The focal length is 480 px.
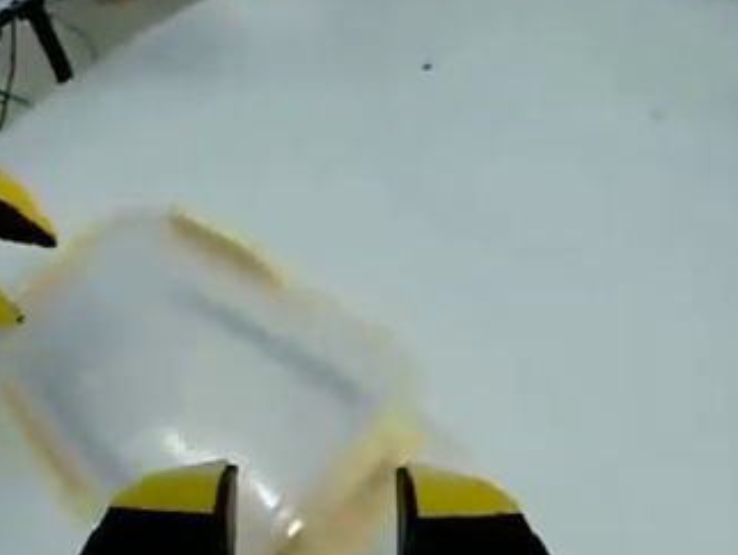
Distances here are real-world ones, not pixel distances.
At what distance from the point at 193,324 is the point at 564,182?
244mm

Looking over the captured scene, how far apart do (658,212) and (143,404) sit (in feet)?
1.055

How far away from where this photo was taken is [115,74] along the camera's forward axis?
0.525 m

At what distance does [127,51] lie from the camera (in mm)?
585

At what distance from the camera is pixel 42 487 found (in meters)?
0.194

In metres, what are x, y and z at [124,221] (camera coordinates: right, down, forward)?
(-0.177, -0.040, 0.321)

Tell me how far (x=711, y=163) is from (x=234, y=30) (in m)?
0.553

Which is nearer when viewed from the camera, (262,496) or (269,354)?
(262,496)

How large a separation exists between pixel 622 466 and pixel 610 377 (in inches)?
1.76

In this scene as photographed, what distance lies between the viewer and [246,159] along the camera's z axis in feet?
1.147

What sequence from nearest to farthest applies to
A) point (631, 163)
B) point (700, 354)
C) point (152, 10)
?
point (700, 354), point (631, 163), point (152, 10)

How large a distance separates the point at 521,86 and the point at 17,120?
0.619m

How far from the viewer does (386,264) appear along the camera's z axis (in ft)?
0.878

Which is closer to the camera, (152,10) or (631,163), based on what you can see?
(631,163)

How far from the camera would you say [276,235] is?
29.2 cm

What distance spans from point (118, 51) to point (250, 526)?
68.0cm

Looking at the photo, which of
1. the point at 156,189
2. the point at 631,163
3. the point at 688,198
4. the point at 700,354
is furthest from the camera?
the point at 156,189

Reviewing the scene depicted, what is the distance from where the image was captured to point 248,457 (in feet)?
0.666

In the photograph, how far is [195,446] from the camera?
208 mm

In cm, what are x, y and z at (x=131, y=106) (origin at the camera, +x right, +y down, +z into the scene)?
(-24.9, -18.2, 44.9)

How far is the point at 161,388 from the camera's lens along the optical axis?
23.0 centimetres

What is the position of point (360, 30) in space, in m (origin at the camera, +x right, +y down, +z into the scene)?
(-0.003, -0.271, 0.488)
